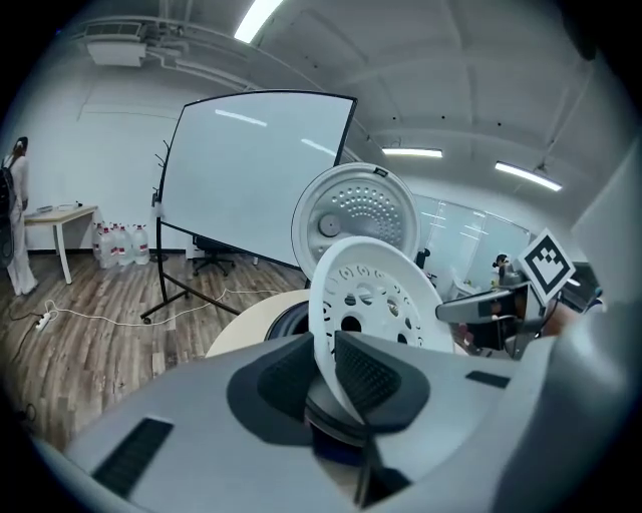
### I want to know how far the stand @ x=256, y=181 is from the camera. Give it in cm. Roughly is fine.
65cm

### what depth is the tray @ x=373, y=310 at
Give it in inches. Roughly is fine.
6in

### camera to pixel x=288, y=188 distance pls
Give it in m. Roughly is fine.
0.65m

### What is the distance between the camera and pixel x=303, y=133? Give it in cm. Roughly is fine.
57cm

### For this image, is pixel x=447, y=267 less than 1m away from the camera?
no

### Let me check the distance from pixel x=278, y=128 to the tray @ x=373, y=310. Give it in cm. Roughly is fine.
84cm

